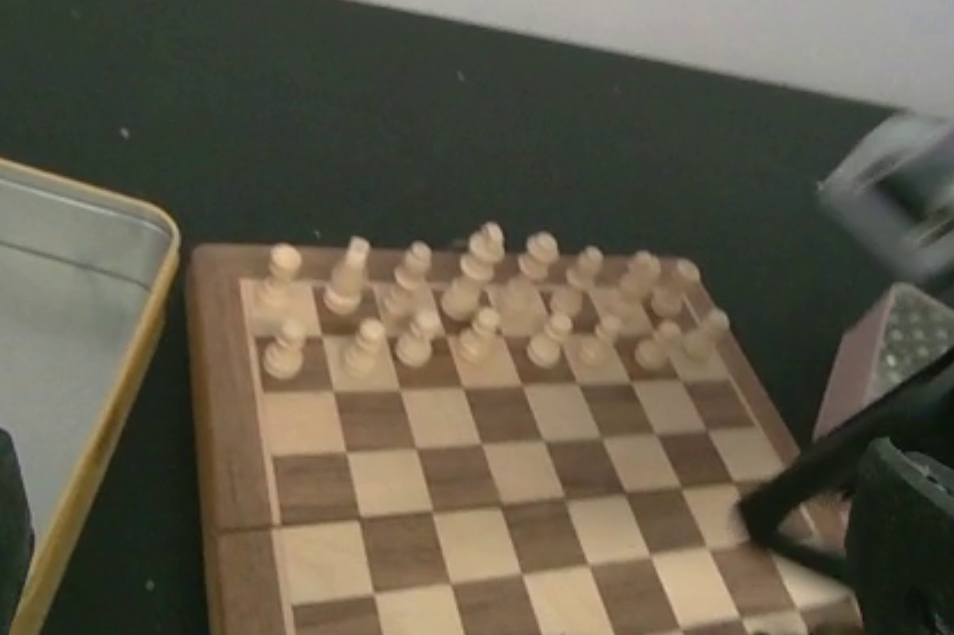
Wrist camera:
How far left or right should I steer the arm to line up with the board seen at (425,530) (cm)?
0.8 to the left
Please estimate how far the board seen at (425,530) lies ahead of the gripper tips along its pointing axis. I need it in cm.
18.6
how about the board seen at (425,530), up or down from the gripper's centerline in the gripper cam?
down
